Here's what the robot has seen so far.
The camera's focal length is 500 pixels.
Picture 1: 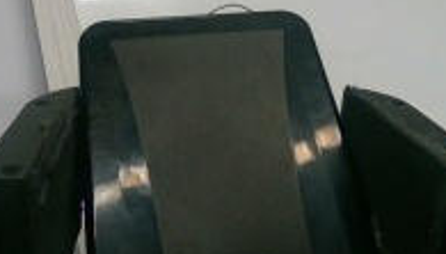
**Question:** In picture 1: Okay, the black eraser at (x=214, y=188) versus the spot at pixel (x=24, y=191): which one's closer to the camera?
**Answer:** spot at pixel (x=24, y=191)

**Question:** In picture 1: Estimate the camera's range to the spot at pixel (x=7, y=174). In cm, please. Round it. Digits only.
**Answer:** 7

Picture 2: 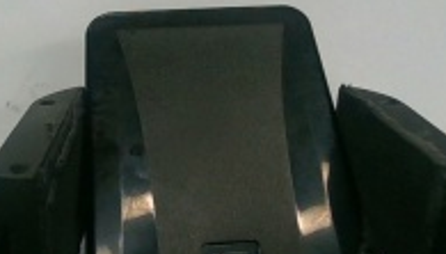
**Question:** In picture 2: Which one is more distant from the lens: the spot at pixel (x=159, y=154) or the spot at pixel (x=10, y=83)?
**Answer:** spot at pixel (x=10, y=83)

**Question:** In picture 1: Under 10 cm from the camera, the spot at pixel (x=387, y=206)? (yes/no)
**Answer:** Yes.

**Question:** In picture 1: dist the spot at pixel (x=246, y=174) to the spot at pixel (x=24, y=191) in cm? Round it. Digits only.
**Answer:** 4

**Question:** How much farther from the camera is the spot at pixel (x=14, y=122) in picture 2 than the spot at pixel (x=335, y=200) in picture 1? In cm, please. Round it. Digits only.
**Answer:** 4

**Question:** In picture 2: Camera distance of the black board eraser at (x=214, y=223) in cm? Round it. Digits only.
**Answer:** 8

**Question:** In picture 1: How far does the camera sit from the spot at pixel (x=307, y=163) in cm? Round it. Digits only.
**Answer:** 9

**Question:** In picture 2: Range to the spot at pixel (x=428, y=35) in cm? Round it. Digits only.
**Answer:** 16

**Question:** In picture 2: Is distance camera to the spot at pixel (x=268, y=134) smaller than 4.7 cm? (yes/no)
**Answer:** No.

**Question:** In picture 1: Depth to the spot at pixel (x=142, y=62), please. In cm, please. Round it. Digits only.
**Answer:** 10

